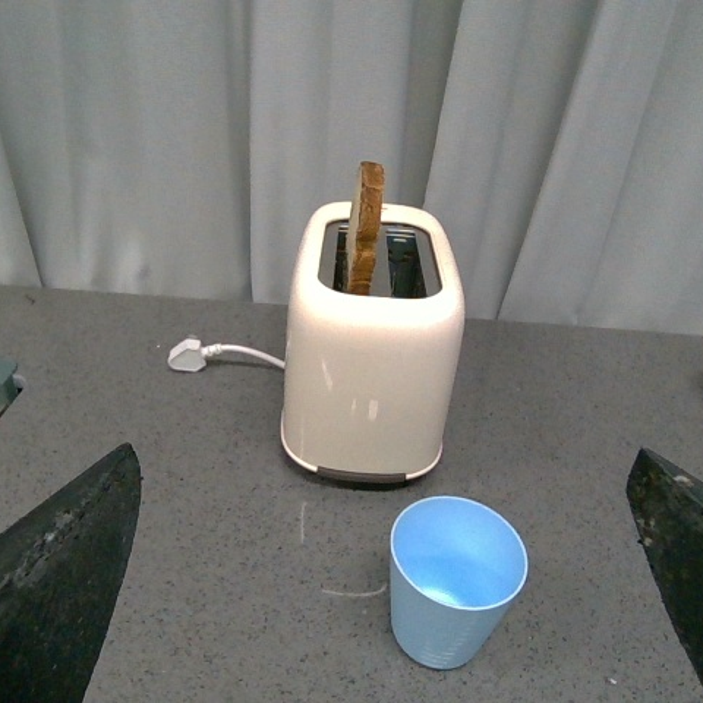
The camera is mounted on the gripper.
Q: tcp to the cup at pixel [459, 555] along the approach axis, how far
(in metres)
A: roughly 0.182 m
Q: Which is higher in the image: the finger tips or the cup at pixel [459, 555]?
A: the finger tips
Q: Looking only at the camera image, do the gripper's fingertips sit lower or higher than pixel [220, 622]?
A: higher
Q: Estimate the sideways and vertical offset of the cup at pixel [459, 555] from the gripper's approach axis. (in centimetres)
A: right by 7.5 cm, down by 22.9 cm
